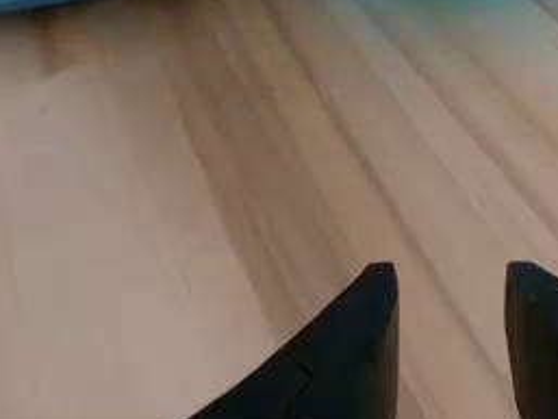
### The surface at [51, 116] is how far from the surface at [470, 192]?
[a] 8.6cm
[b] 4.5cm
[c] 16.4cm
c

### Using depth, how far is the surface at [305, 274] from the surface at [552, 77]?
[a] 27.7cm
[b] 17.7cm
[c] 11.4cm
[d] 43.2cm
c

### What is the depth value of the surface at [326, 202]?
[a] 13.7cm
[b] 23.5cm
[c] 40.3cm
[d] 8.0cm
b

